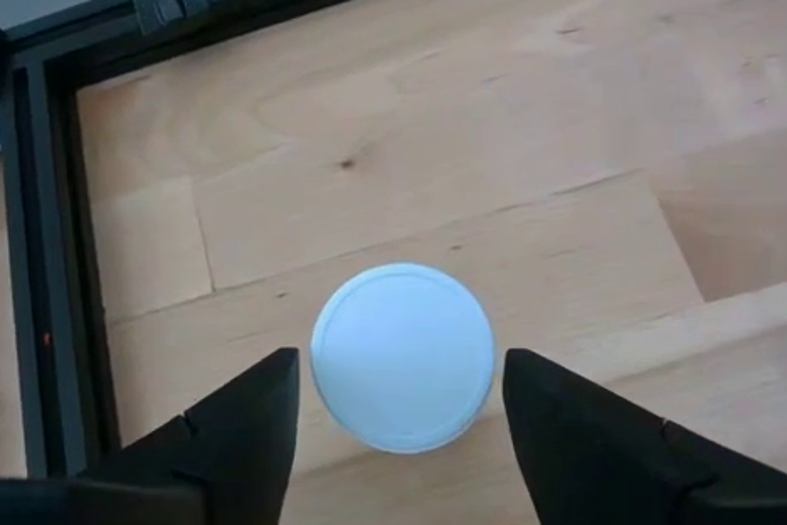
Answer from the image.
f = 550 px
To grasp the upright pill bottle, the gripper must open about 35mm.
